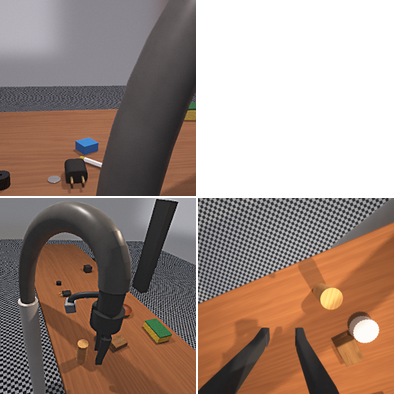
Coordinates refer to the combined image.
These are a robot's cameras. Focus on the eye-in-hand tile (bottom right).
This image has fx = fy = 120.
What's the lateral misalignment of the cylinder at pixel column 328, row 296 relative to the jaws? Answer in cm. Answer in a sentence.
The TCP must translate sideways to align with the cylinder at pixel column 328, row 296, by 6.8 cm right.
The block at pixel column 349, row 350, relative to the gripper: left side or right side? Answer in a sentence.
Horizontally, the block at pixel column 349, row 350 is offset from the gripper to the right.
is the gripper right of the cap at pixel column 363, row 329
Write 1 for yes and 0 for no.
0
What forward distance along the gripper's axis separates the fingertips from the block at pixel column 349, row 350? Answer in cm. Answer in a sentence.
For the fingertips to be even with the block at pixel column 349, row 350, the arm must advance 9.3 cm.
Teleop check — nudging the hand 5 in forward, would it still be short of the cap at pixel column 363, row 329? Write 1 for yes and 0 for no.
0
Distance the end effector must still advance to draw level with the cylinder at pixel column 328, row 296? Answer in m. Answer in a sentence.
Along where the gripper points, the separation between its tips and the cylinder at pixel column 328, row 296 is 0.038 m.
